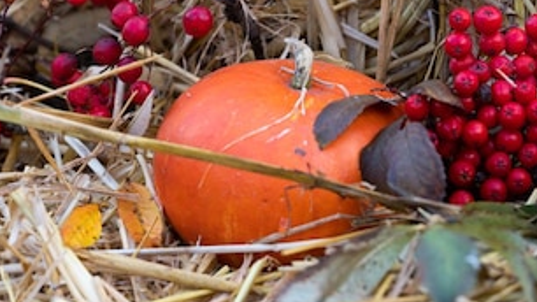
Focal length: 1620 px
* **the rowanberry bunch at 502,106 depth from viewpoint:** 61.9 cm
